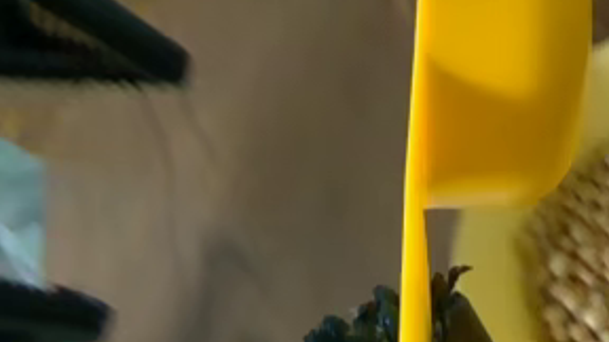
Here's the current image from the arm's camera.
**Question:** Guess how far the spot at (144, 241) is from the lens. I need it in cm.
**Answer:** ~60.5 cm.

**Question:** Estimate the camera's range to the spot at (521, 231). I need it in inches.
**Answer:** ~9.2 in.

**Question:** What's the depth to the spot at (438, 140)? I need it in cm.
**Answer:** ~10.9 cm.

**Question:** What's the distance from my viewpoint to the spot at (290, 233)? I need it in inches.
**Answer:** ~17.6 in.

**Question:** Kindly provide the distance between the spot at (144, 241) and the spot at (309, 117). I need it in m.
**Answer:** ~0.205 m.

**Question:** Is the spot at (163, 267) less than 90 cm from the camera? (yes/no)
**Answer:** Yes.

